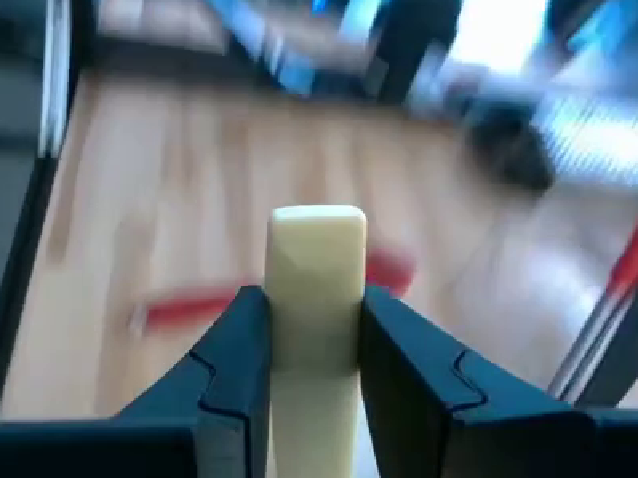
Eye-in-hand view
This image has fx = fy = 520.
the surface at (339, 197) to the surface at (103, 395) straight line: 0.295 m
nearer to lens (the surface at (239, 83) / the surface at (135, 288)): The surface at (135, 288)
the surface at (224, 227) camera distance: 0.481 m
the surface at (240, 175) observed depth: 0.523 m
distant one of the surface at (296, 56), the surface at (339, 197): The surface at (296, 56)
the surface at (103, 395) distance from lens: 0.368 m
